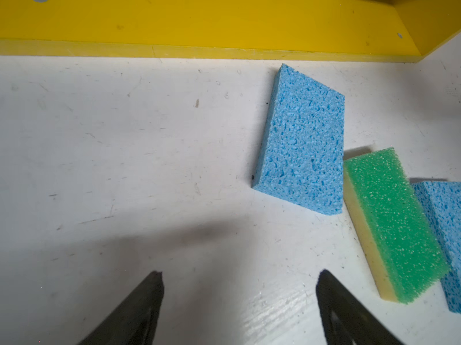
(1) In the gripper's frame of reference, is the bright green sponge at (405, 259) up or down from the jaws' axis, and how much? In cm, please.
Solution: 4.9 down
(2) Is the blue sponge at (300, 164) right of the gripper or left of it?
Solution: right
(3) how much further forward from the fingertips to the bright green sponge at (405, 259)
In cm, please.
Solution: 5.0
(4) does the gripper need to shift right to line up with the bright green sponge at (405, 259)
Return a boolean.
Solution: true
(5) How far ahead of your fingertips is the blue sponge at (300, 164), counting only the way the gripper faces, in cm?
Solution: 8.4
